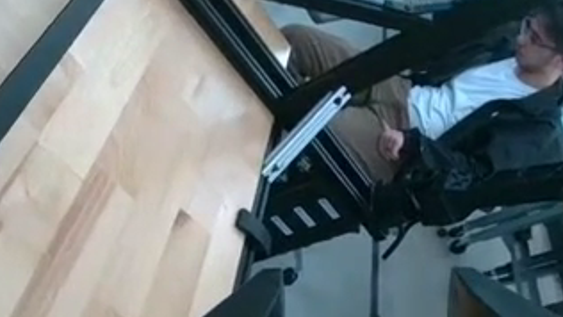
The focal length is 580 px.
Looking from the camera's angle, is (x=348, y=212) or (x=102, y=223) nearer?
(x=102, y=223)

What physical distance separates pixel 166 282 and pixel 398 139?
4.767 ft

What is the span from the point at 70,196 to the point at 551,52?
1855mm

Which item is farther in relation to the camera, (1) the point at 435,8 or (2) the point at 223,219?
(1) the point at 435,8

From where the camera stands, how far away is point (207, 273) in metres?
0.549

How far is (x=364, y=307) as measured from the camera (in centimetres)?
292.5

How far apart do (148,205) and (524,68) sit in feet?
5.852

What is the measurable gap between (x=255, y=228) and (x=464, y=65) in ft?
5.588

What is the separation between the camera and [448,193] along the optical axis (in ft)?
2.841

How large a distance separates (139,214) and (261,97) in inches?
12.74

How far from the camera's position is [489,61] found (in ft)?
6.965

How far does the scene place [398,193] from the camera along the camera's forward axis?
906 millimetres

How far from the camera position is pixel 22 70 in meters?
0.219

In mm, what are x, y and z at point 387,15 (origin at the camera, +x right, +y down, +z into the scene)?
(125, -167, 682)

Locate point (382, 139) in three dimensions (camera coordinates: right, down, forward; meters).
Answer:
(0.330, -0.059, 1.871)

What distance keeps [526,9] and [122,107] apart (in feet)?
1.465

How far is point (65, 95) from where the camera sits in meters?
0.486

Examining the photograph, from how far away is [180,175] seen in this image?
1.883 feet

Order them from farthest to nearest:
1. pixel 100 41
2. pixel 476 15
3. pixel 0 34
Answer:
pixel 476 15 → pixel 100 41 → pixel 0 34

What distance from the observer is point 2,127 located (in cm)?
20.3

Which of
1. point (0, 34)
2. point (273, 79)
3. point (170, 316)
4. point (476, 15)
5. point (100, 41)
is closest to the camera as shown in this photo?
point (0, 34)

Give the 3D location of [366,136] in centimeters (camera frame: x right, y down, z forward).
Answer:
(27.6, -7.0, 186.0)

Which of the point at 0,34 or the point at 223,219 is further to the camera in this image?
the point at 223,219
